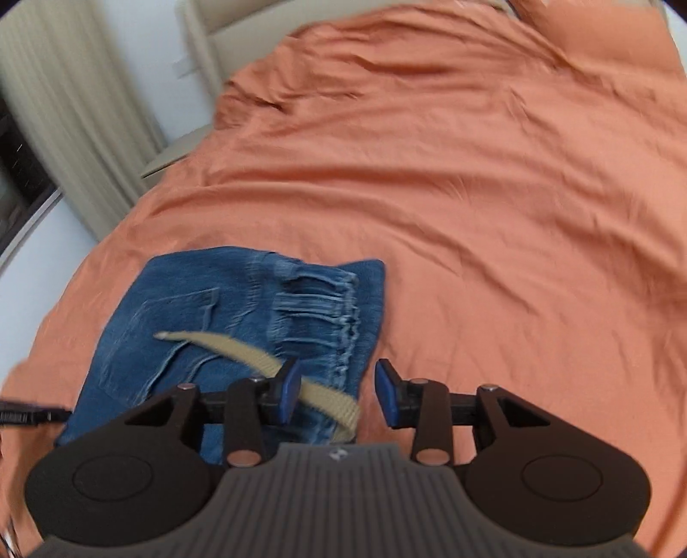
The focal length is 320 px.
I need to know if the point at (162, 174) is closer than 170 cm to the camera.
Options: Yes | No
Yes

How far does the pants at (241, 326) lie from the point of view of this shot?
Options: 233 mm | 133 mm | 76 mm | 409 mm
233 mm

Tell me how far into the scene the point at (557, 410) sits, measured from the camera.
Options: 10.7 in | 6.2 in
6.2 in

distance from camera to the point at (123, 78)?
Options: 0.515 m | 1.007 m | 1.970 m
1.007 m

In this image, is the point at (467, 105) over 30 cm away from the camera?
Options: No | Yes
Yes

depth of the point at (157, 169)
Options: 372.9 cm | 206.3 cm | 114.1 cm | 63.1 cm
114.1 cm

